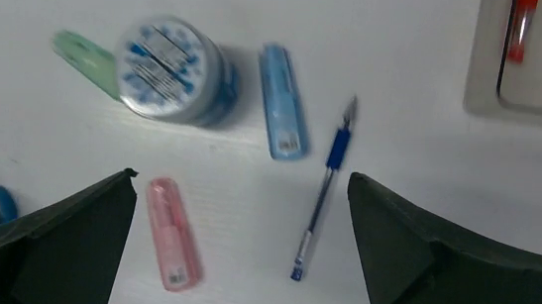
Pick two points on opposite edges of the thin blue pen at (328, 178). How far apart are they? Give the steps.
Physical size ≈ 13.7 cm
Edge pixels: (293, 280), (356, 98)
Size in pixels = √((356 − 293)² + (280 − 98)²) = 193 px
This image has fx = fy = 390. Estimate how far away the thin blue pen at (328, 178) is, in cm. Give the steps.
Depth = focal length × physical size ÷ size in pixels = 390 × 13.7 ÷ 193 = 27.7 cm
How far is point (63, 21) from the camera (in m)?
0.33
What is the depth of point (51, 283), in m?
0.09
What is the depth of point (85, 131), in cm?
31.8
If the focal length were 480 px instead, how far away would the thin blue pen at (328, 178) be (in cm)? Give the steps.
Depth = focal length × physical size ÷ size in pixels = 480 × 13.7 ÷ 193 = 34.1 cm
